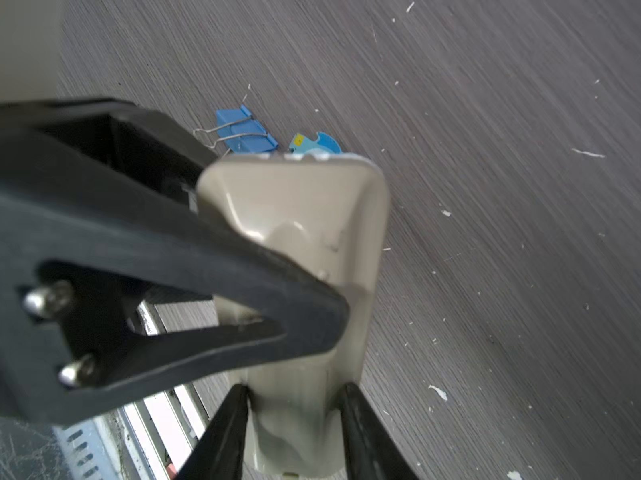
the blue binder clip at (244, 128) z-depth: 24 centimetres
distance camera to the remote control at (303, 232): 6 centimetres
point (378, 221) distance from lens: 7 centimetres
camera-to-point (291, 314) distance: 6 centimetres
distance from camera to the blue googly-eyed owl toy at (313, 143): 23 centimetres
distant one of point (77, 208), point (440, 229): Point (440, 229)
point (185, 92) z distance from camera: 25 centimetres
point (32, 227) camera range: 4 centimetres
